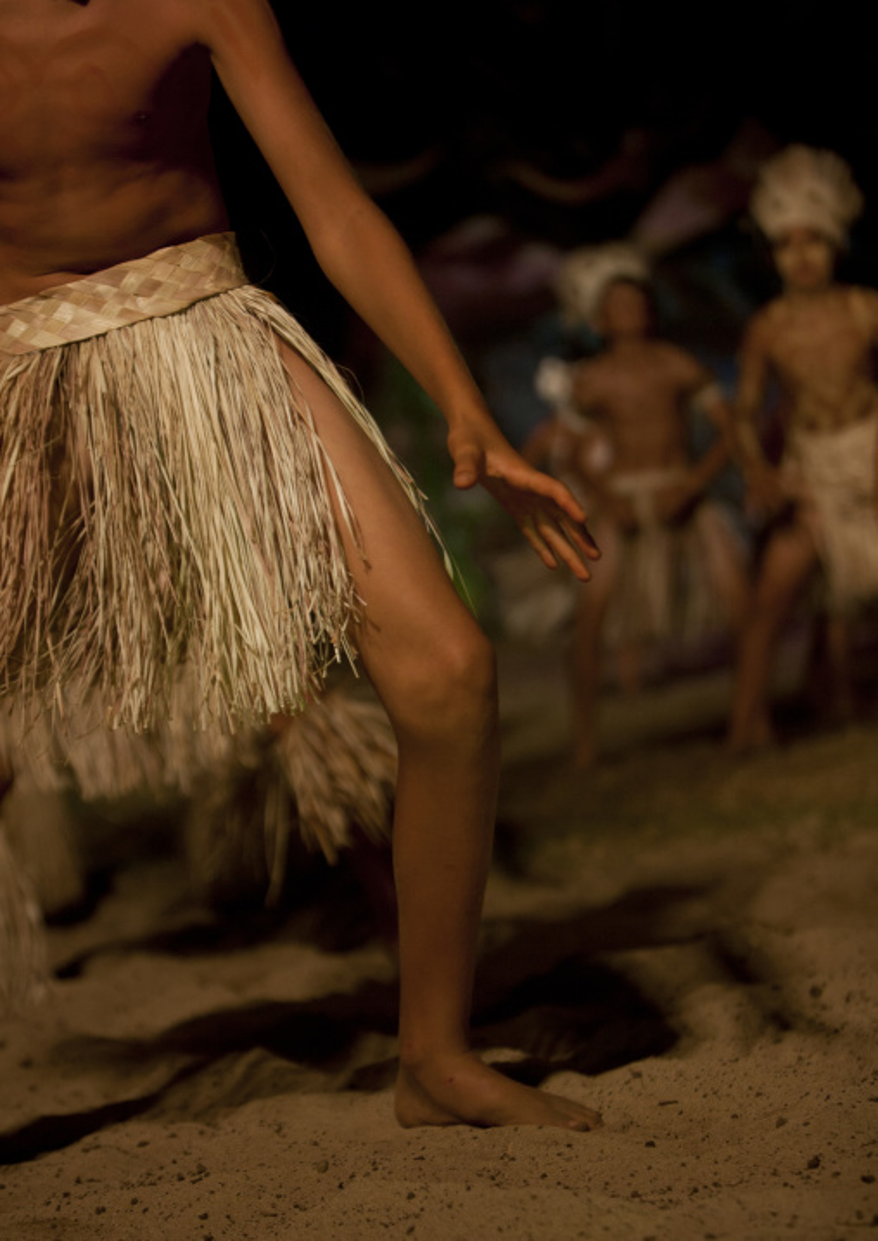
* **the background dancer's headband @ 806,194 distance from lens (feet):** 16
